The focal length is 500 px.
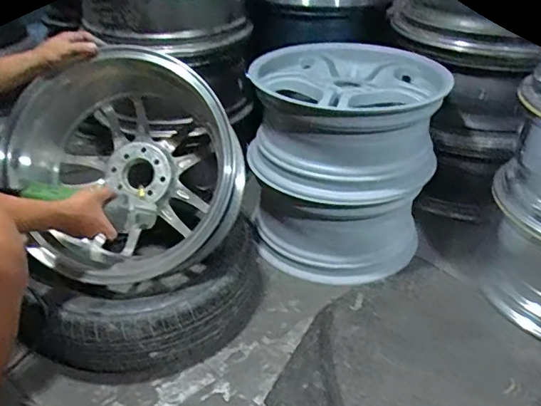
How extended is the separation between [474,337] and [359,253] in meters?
0.315

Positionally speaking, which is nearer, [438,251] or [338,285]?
[338,285]

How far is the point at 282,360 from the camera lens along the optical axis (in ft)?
3.279

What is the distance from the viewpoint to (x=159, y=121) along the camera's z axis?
1209mm

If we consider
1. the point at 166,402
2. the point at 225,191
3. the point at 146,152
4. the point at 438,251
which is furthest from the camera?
the point at 438,251

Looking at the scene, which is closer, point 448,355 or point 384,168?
point 448,355

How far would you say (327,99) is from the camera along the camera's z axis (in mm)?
1027

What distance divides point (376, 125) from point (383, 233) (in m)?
0.271

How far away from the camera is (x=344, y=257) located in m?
1.227

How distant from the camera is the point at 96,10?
1251 millimetres

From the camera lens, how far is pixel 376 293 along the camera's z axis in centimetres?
117.4

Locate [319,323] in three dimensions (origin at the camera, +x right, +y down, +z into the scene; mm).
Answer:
(106, 260, 1071)

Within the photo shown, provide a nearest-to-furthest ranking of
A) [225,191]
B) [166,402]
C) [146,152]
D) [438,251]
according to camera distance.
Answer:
1. [166,402]
2. [225,191]
3. [146,152]
4. [438,251]

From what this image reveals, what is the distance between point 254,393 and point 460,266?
638 millimetres

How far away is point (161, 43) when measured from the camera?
125.1 centimetres

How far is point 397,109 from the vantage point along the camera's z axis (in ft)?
3.541

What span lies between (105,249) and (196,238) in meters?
0.297

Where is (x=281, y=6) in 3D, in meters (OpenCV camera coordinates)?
(0.032, -0.569, 1.437)

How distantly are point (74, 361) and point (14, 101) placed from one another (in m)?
0.501

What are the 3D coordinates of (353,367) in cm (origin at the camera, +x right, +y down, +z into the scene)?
(16.3, 32.2, 97.1)

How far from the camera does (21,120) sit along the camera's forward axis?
104.3 centimetres

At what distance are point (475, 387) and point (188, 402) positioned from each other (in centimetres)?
54.1

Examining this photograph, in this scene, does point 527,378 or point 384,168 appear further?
point 384,168
